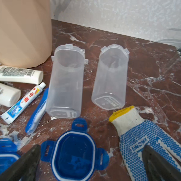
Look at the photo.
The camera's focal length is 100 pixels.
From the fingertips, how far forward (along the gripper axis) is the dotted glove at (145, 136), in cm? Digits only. 9.9
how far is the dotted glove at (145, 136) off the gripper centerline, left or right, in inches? 4.7 right
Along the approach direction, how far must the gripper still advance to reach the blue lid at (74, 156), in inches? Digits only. 2.3
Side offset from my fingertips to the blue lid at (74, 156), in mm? 31 left
